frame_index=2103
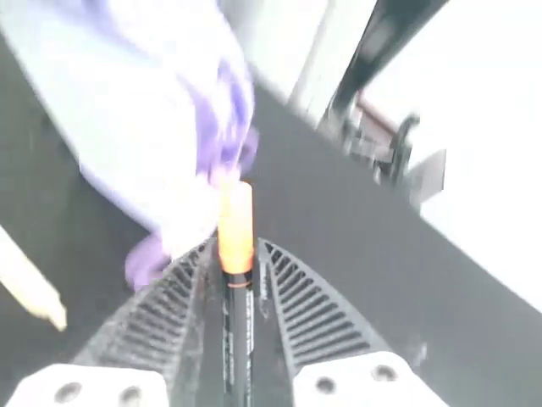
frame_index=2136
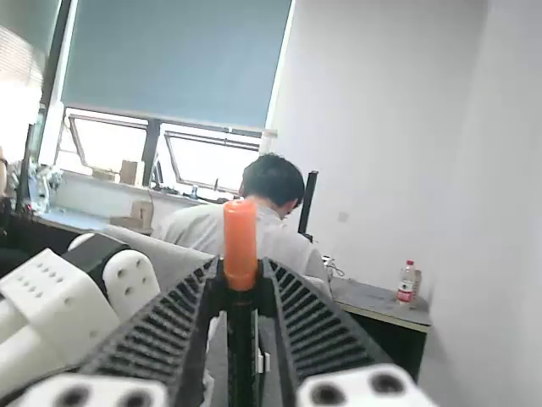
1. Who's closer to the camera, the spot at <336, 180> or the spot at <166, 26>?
spot at <336, 180>
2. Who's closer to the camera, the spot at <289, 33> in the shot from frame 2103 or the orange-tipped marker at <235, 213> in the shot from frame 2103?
orange-tipped marker at <235, 213> in the shot from frame 2103
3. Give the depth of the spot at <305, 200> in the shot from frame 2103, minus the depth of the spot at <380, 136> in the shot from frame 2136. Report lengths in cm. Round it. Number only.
-155
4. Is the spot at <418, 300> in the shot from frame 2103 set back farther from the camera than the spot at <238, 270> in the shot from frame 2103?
Yes.
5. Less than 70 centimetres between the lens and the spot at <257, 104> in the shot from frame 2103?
Yes.
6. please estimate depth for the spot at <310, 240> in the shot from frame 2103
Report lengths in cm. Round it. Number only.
37
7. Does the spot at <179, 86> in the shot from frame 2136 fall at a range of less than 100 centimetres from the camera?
No.
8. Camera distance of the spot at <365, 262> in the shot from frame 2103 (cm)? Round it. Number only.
39
